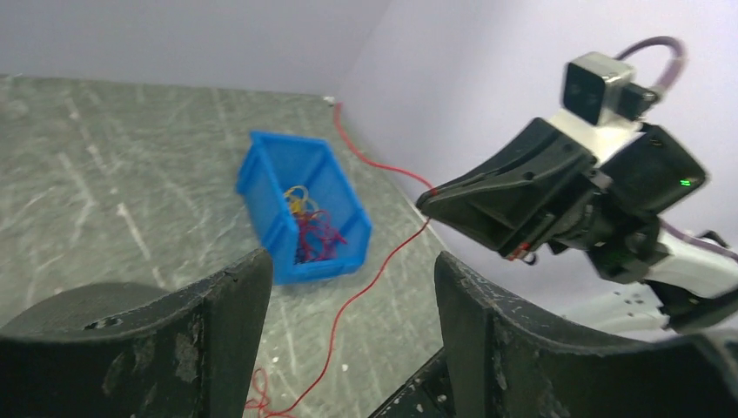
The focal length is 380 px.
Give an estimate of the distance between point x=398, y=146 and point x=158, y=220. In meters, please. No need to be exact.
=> The distance is about 0.63 m.
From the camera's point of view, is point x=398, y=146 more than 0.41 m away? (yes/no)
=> Yes.
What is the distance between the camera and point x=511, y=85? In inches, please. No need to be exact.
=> 31 in from the camera.
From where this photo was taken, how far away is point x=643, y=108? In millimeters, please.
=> That's 260 mm.
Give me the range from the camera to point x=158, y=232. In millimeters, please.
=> Maybe 531 mm.
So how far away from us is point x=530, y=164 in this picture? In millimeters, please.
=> Approximately 276 mm.
